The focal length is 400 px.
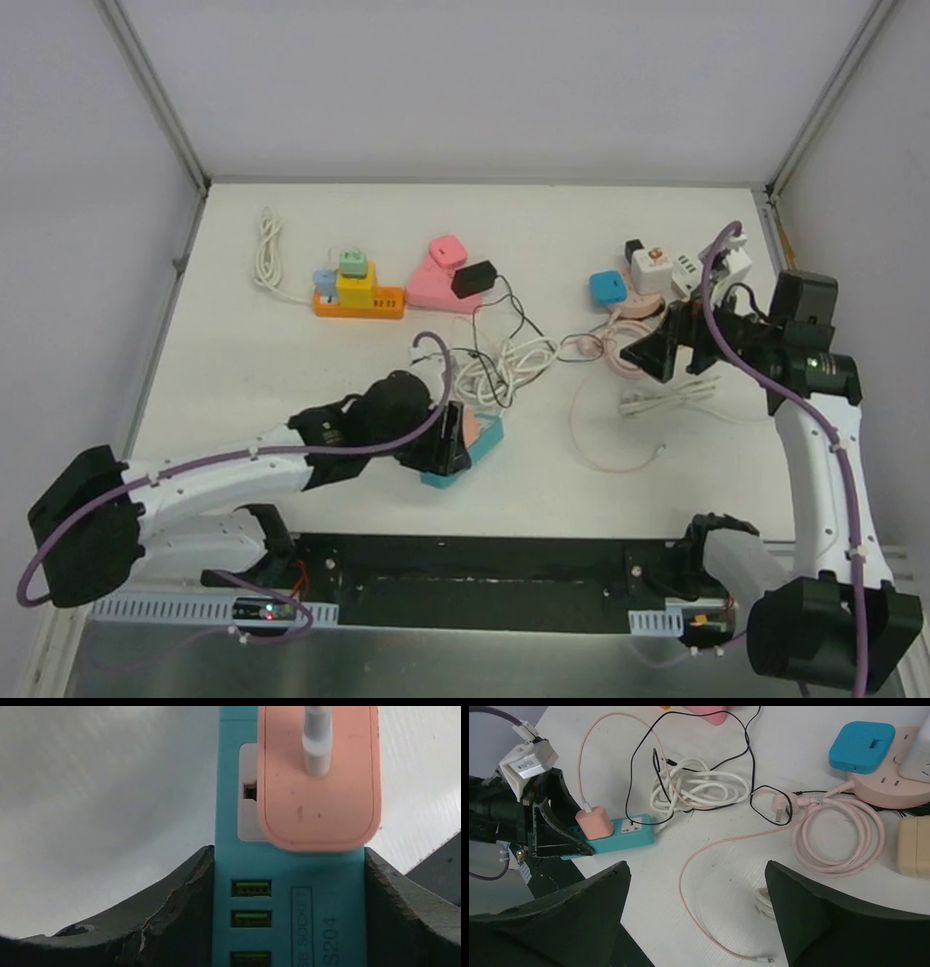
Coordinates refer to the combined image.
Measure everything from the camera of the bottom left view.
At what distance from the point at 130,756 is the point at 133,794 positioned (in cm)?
1.7

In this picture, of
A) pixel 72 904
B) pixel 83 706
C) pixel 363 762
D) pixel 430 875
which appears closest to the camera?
pixel 363 762

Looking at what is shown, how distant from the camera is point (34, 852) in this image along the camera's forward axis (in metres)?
0.18

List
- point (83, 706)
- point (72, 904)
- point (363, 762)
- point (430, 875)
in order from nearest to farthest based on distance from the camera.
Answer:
point (363, 762) < point (83, 706) < point (72, 904) < point (430, 875)

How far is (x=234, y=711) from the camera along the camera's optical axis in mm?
133

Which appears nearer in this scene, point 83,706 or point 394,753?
point 83,706

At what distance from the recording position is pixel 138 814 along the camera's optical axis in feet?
0.60

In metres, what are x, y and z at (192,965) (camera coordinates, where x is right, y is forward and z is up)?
(-0.009, 0.108, -0.033)

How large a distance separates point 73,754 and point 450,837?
0.735ft

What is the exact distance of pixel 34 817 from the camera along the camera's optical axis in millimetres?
173

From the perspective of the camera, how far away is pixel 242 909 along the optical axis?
12.2 centimetres

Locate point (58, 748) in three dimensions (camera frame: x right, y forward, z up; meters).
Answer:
(-0.068, 0.167, 0.035)

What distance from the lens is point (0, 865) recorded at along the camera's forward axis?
175mm

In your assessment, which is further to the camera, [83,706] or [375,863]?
[83,706]

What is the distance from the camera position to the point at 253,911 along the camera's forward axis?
0.397 ft

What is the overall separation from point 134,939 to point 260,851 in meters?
0.06

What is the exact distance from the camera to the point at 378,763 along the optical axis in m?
0.11

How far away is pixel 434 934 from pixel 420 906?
0.065 ft

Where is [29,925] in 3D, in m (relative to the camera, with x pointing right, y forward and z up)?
(-0.084, 0.186, -0.037)

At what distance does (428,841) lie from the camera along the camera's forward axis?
239 mm

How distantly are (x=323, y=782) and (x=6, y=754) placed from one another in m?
0.12

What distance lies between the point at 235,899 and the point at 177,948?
3.2cm

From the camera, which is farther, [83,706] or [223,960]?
[83,706]
